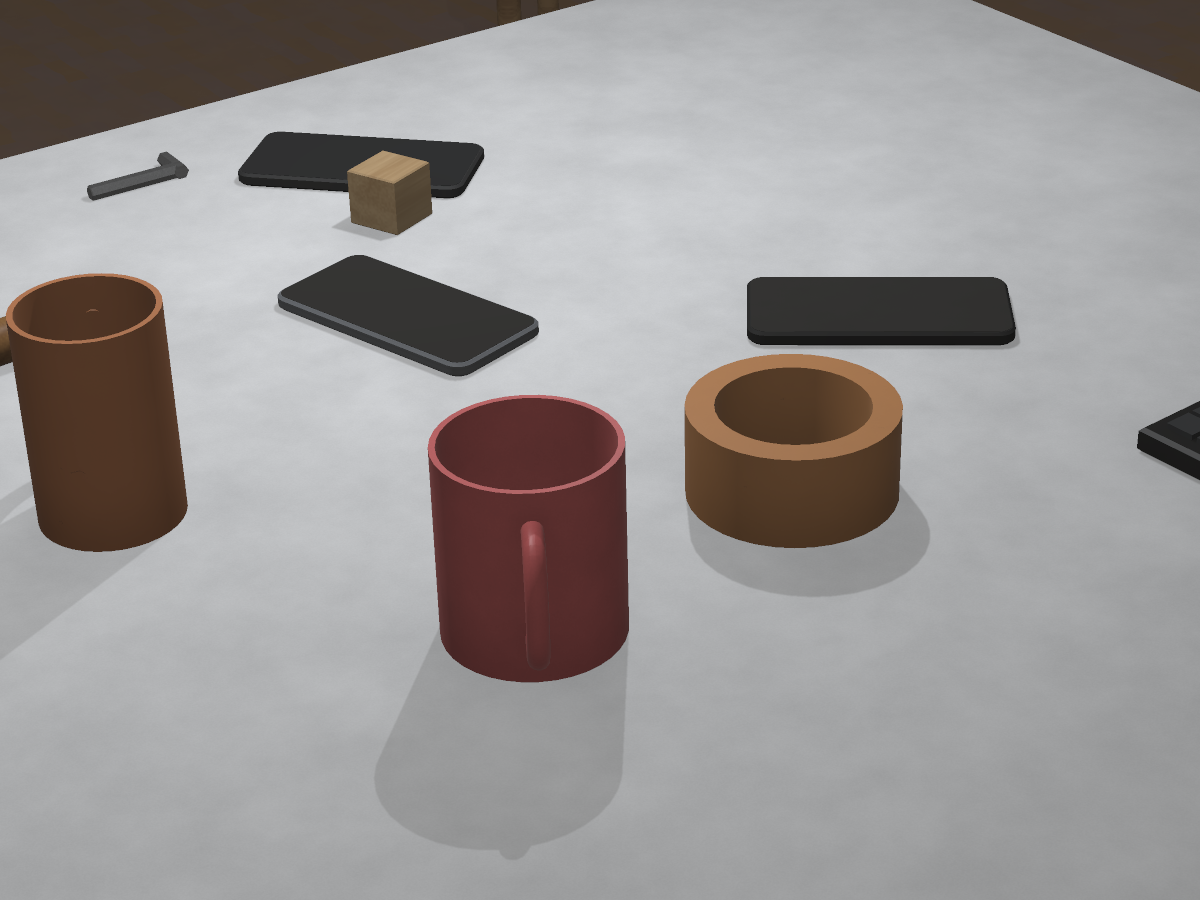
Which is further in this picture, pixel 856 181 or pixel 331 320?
pixel 856 181

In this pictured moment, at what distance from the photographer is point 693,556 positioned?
1188 mm

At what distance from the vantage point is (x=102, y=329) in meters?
1.22

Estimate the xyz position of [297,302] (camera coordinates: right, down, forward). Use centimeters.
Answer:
(-16.8, -8.2, 140.8)

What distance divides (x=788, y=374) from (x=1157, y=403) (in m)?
0.20

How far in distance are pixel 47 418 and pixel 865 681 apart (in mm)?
395

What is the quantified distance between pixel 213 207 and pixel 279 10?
224.8 centimetres

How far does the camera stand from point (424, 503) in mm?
1235

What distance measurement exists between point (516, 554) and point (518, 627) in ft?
0.12

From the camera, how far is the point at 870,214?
1509mm

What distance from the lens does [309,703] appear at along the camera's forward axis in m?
1.09

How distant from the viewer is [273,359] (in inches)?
53.85

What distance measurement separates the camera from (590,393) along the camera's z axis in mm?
1327

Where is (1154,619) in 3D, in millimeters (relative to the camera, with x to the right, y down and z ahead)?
(248, 76, 1134)

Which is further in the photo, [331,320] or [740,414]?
[331,320]

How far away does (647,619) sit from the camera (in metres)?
1.14
